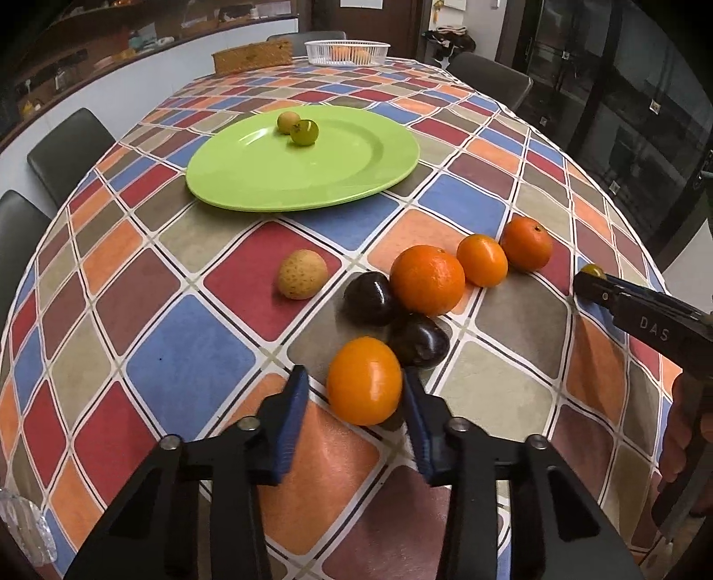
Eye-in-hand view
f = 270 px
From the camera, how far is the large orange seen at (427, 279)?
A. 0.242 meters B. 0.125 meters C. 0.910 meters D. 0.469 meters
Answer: B
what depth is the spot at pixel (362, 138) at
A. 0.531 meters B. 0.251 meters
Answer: B
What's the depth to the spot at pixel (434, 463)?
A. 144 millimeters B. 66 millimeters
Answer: B
